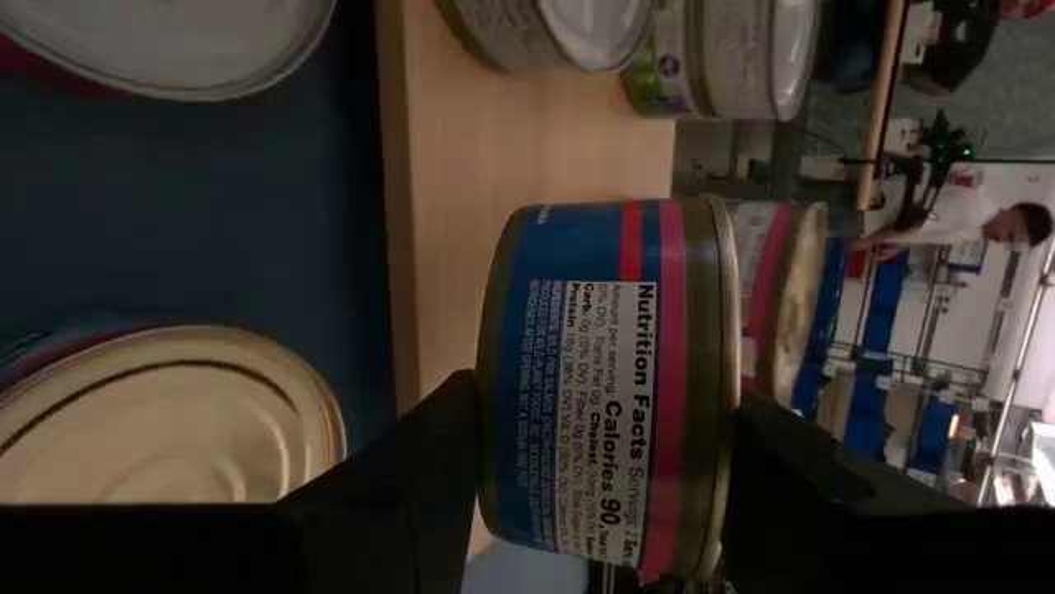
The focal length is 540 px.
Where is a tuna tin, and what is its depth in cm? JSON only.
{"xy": [610, 355], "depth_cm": 8.9}
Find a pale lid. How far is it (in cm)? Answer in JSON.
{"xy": [206, 50], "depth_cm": 11.5}
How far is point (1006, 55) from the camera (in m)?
2.453
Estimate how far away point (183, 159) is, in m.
0.142
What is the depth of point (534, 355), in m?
0.092
